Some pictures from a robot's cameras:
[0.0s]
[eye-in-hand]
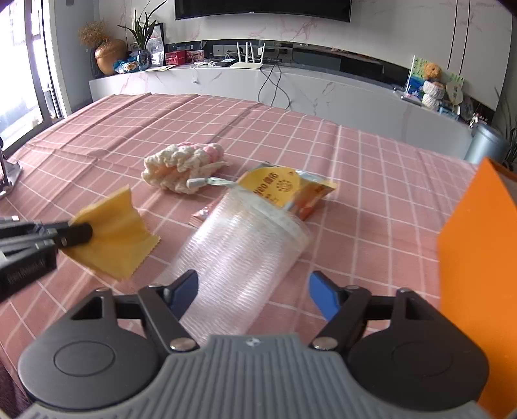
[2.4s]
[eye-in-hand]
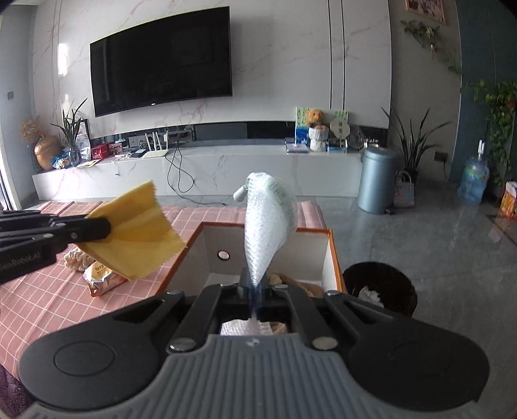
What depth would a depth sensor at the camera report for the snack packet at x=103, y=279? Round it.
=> Approximately 15 inches
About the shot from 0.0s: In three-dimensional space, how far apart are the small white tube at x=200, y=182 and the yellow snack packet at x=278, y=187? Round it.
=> Approximately 3 inches
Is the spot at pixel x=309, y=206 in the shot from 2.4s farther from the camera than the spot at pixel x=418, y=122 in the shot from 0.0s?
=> No
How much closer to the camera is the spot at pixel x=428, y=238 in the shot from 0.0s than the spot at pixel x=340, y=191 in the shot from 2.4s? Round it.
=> 54 inches
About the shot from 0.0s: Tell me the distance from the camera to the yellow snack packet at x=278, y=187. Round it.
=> Approximately 9 inches
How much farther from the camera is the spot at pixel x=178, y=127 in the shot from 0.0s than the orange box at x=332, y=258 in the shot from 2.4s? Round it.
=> 3 inches
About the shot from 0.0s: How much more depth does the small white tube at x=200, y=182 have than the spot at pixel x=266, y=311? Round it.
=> Approximately 3 inches
